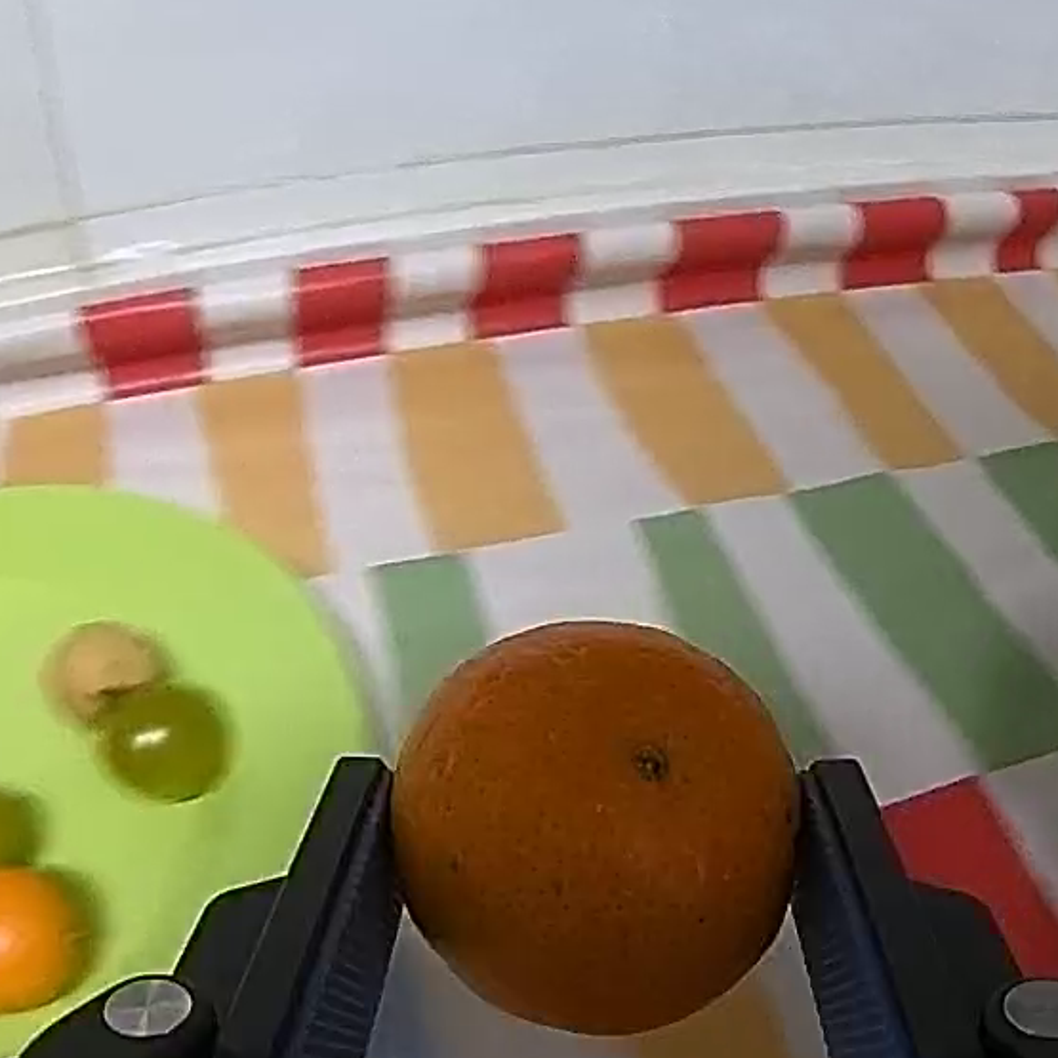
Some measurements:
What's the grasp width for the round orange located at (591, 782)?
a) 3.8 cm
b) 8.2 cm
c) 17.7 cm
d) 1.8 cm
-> a
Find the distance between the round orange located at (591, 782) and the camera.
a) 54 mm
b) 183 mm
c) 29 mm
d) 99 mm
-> d
